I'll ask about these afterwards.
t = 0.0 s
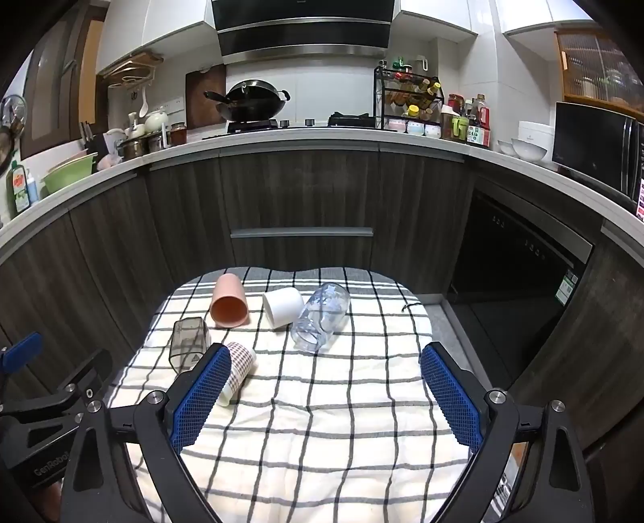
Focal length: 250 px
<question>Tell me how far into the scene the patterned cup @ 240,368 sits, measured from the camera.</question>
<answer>13.0 in.</answer>
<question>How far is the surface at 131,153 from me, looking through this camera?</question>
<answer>39.8 in.</answer>
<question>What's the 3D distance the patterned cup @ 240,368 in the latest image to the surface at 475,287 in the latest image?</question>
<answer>36.0 in.</answer>
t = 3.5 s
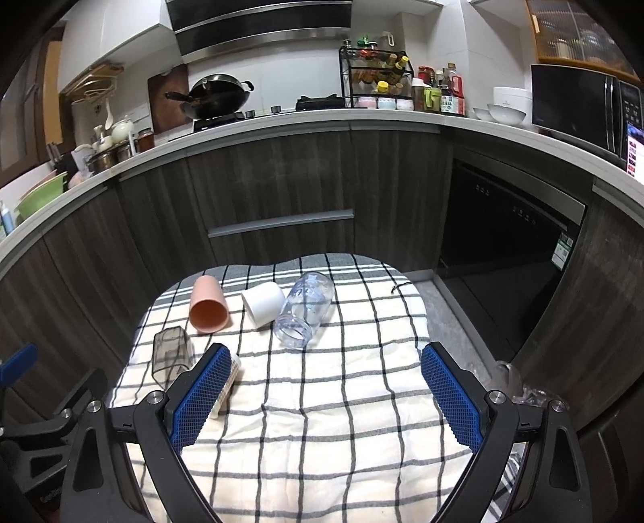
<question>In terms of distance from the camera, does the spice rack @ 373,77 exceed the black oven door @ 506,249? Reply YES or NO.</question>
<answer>YES.</answer>
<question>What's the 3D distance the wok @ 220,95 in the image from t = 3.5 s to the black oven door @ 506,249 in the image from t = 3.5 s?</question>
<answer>46.9 in.</answer>
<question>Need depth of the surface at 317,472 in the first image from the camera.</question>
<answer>9.3 in.</answer>
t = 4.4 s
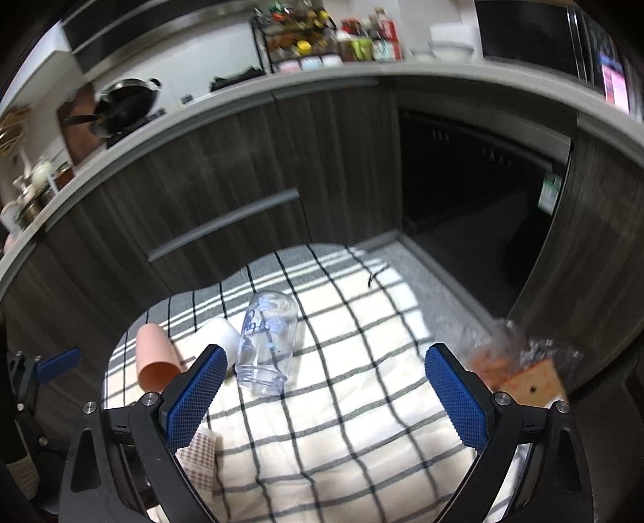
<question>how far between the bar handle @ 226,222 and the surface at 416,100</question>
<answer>29.2 in.</answer>
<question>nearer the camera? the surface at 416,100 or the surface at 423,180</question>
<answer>The surface at 416,100.</answer>
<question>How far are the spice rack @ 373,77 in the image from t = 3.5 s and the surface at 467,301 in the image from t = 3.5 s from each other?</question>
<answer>46.7 in.</answer>
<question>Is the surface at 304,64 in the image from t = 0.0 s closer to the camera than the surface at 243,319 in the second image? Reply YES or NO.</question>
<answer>NO.</answer>
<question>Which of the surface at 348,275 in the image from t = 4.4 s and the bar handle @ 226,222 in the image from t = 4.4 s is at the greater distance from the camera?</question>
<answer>The bar handle @ 226,222 in the image from t = 4.4 s.</answer>
